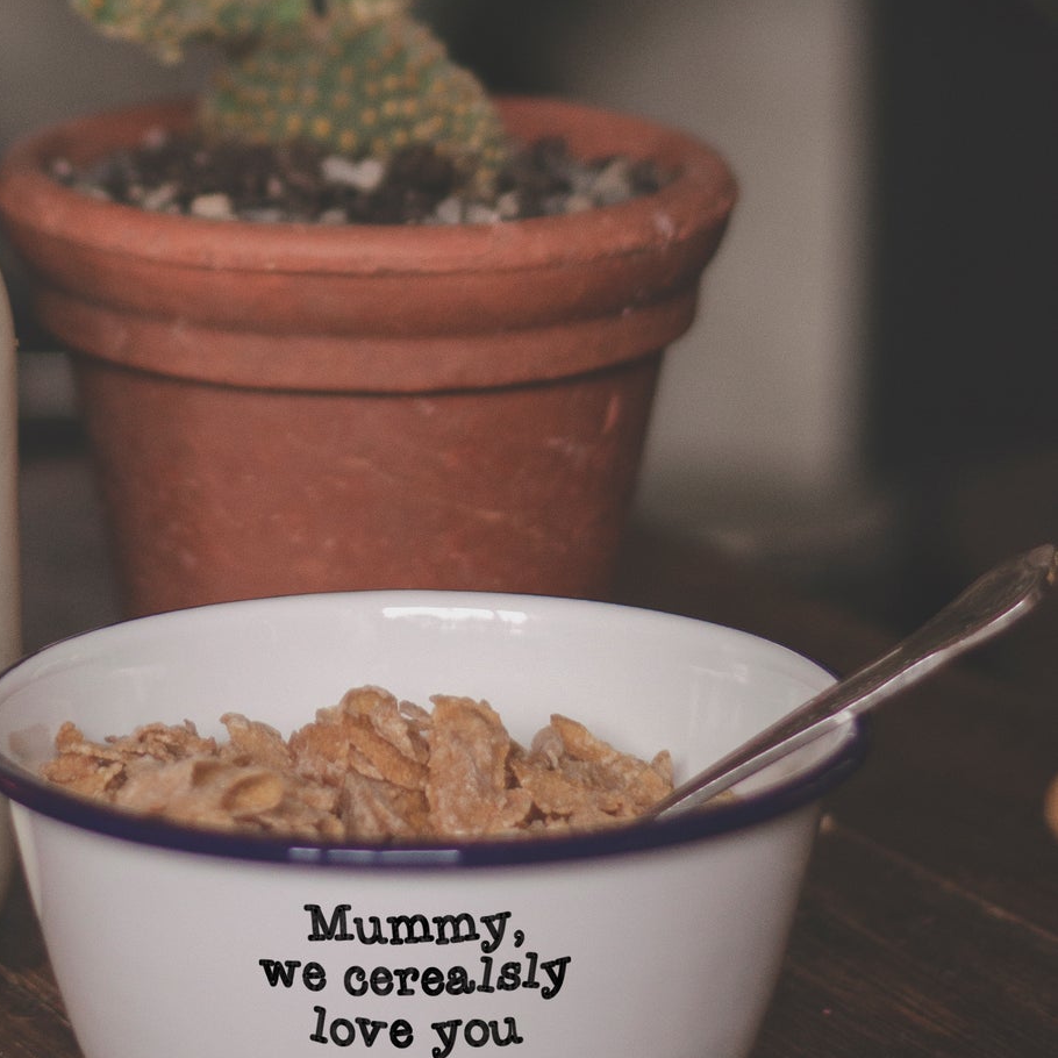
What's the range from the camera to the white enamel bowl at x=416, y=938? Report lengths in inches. about 24.2 in
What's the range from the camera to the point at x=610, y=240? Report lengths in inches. about 29.5 in
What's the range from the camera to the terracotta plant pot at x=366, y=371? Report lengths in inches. about 29.5 in
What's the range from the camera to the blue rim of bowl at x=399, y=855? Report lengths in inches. about 23.9 in
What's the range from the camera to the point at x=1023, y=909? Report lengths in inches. about 29.4 in
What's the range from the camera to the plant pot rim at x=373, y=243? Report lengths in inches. about 29.0 in
